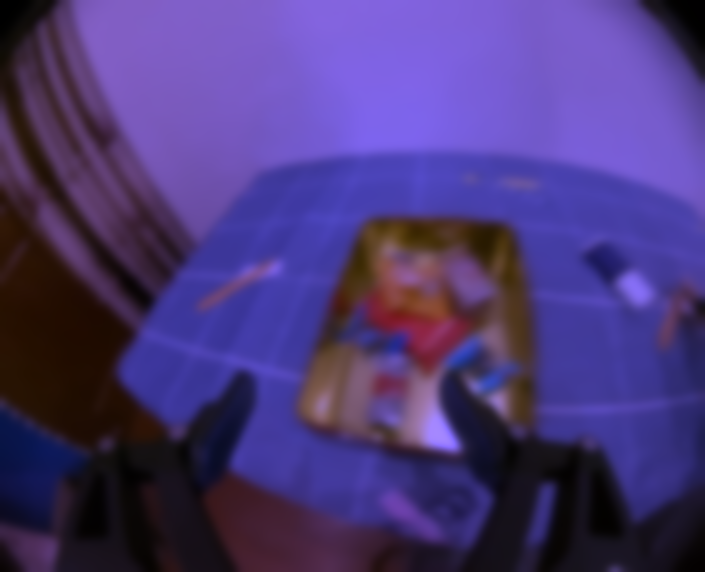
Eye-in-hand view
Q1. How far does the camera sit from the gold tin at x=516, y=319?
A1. Looks like 9.2 inches.

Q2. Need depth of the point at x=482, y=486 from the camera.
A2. Somewhere near 6.1 inches.

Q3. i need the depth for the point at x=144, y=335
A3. The point at x=144, y=335 sits about 14.1 inches away.

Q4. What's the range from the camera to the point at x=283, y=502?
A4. 23.0 inches, roughly.

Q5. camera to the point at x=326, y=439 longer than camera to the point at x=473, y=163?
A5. no

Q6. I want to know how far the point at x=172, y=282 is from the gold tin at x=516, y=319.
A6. Roughly 20.7 inches.

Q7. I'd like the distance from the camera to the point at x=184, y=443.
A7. I'd say 2.4 inches.

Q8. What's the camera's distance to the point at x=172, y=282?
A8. 16.9 inches, roughly.

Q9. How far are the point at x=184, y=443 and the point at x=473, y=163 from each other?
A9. Close to 22.2 inches.

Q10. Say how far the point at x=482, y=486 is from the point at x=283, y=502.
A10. Roughly 26.9 inches in a straight line.

